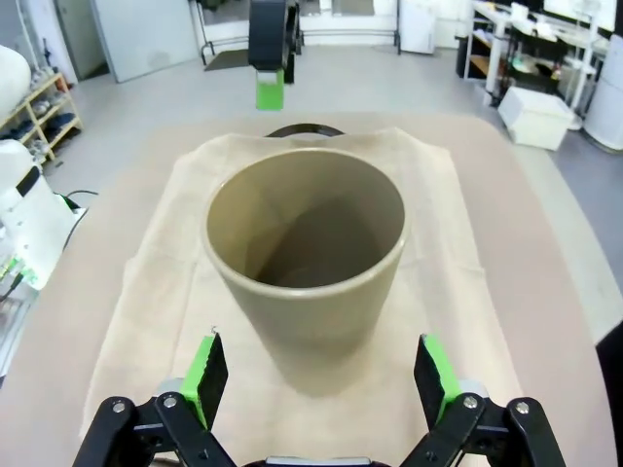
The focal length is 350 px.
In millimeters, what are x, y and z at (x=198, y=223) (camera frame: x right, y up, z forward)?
(-127, 27, 378)

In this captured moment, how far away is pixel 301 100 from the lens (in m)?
2.420

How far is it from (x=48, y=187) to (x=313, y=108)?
6.832ft

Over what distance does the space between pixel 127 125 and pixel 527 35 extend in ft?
9.912

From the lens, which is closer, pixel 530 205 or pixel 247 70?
pixel 530 205

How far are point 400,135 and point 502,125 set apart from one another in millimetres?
2165

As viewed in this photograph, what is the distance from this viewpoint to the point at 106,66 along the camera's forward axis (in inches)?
155.94

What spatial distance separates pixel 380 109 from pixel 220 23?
85.32 inches

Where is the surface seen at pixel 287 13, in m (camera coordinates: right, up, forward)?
(-0.020, 0.188, 0.239)

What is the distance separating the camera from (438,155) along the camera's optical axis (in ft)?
1.443

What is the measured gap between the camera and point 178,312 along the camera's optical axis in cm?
30.5

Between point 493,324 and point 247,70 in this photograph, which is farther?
point 247,70

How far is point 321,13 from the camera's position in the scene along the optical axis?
3.054 meters

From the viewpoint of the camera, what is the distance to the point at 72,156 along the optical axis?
7.566 feet

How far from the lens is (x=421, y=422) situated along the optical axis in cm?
22.7

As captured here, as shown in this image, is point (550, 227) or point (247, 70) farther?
point (247, 70)

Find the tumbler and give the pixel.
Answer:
(307, 253)

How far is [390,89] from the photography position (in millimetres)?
2483
